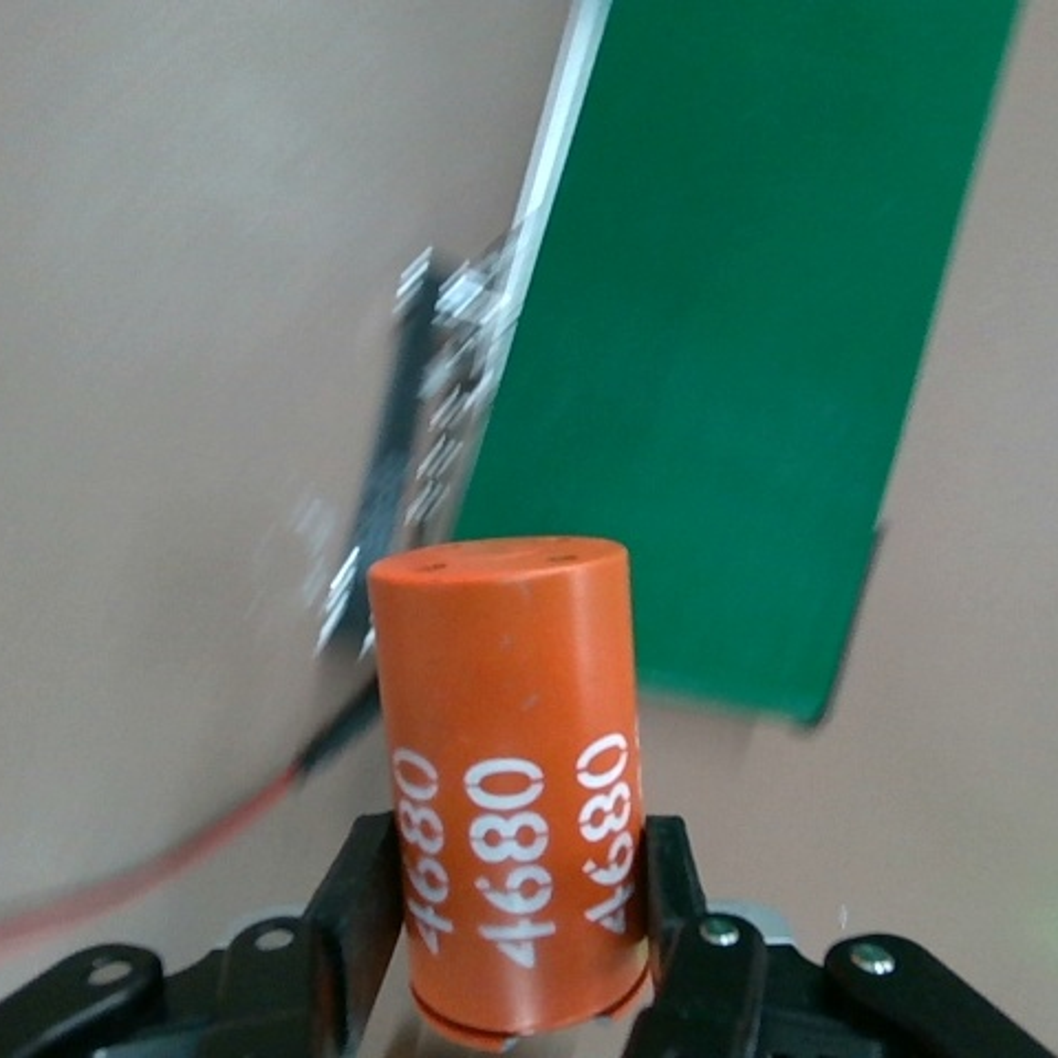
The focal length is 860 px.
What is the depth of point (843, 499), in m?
0.30
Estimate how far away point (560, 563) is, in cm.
13.2
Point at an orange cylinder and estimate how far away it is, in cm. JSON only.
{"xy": [508, 677], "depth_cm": 12.7}
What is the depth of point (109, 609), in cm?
28.6
